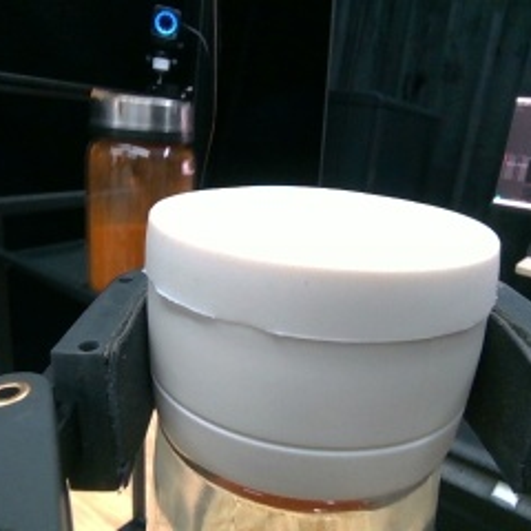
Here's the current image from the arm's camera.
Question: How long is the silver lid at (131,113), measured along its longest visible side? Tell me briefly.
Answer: Roughly 4.9 centimeters.

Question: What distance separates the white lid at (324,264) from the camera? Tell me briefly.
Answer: 6.2 centimeters from the camera.

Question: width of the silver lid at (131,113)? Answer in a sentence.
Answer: It measures about 1.7 centimeters.

